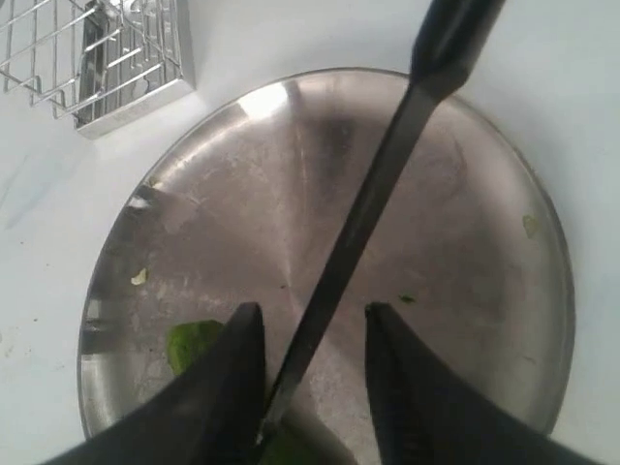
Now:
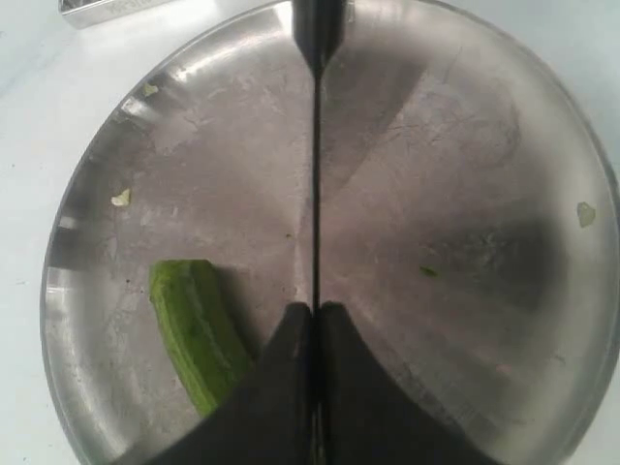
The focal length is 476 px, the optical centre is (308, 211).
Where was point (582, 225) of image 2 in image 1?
[529, 235]
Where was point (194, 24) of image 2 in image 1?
[186, 120]
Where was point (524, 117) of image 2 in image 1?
[467, 152]
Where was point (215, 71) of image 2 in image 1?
[207, 155]
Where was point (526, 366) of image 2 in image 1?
[502, 371]
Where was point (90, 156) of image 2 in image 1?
[109, 247]
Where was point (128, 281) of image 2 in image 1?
[151, 350]
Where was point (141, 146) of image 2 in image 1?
[152, 230]
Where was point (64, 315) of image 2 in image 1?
[98, 390]
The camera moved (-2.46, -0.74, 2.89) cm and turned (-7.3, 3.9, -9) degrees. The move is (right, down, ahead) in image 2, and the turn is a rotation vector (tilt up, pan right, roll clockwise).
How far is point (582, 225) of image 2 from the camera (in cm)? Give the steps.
Same point in image 1: (529, 235)
Lens distortion: small
Corrected for the turn = (529, 235) rotated by (7.3, -3.9, 9) degrees = (489, 205)
Parallax in x = 489 - 582 = -93 px
Pixels from centre = 489 - 308 = 181 px
Depth = (focal length * move right - pixels from centre * move ahead) / parallax = (476 * (-2.46) - 181 * 2.89) / (-93) = (-1170.96 - 523.09) / (-93) = -1694.05 / (-93) = 18.2 cm
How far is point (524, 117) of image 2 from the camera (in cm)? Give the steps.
Same point in image 1: (467, 152)
Lens distortion: small
Corrected for the turn = (467, 152) rotated by (7.3, -3.9, 9) degrees = (447, 115)
Parallax in x = 447 - 524 = -77 px
Pixels from centre = 447 - 308 = 139 px
Depth = (focal length * move right - pixels from centre * move ahead) / parallax = (476 * (-2.46) - 139 * 2.89) / (-77) = (-1170.96 - 401.71) / (-77) = -1572.67 / (-77) = 20.4 cm
